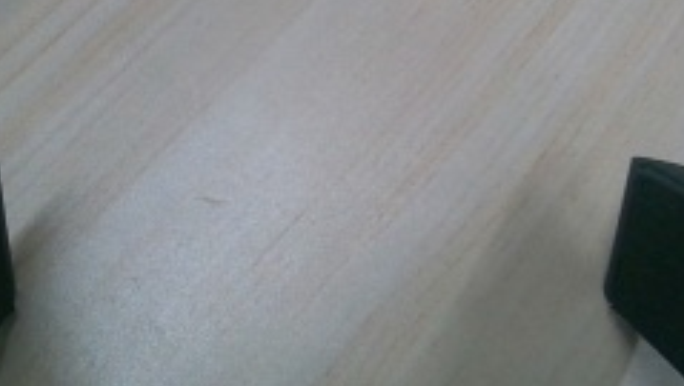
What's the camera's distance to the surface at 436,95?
6.0 inches
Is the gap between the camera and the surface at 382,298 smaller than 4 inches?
Nope
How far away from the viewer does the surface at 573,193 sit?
5.8 inches
